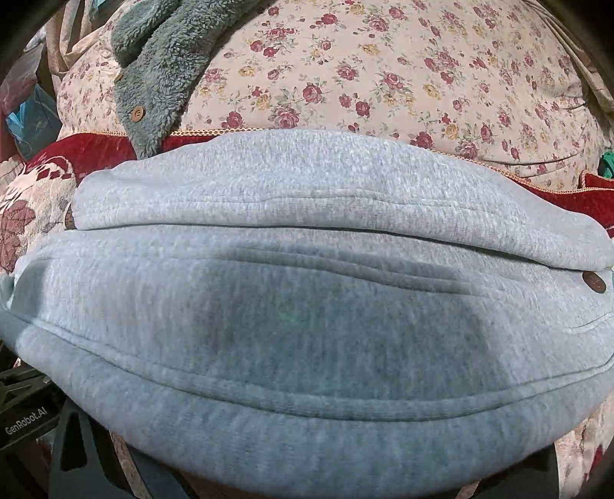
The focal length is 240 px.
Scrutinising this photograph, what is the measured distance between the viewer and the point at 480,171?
15.4 centimetres

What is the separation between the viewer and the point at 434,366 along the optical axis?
0.268ft

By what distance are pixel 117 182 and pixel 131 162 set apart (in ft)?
0.289

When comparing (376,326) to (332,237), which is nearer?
(376,326)

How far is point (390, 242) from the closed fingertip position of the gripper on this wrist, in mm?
71

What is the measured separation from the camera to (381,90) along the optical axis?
9.23 inches

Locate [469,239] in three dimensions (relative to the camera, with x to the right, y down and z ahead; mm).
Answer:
(104, -16, 120)

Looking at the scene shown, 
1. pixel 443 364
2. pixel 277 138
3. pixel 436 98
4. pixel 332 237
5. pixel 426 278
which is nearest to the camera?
pixel 443 364

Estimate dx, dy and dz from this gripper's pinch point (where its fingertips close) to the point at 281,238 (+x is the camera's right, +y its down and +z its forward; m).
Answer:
(-0.014, -0.051, 0.007)

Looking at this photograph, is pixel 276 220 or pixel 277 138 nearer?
pixel 276 220

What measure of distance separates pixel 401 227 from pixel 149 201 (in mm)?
178

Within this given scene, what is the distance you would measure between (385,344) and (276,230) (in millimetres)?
90

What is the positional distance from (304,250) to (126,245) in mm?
128

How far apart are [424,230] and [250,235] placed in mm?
105

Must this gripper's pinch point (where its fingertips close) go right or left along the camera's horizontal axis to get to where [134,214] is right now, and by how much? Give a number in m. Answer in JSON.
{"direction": "left", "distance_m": 0.130}

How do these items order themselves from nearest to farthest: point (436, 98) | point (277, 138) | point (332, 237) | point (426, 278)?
1. point (426, 278)
2. point (332, 237)
3. point (277, 138)
4. point (436, 98)

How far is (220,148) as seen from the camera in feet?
0.657

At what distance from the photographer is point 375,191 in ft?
0.435

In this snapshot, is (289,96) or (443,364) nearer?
(443,364)

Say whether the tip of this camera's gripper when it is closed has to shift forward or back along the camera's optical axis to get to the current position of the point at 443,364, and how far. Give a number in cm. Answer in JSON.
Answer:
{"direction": "back", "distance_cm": 4.7}

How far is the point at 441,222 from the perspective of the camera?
0.124 meters

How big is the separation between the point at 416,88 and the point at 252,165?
0.255m

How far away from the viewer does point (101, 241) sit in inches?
5.47

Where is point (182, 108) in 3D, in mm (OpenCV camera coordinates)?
(-181, -235, 261)

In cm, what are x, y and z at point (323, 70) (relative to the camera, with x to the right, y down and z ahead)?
(2.7, -26.0, 23.4)

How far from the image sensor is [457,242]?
0.125 meters

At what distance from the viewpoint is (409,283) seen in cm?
11.1
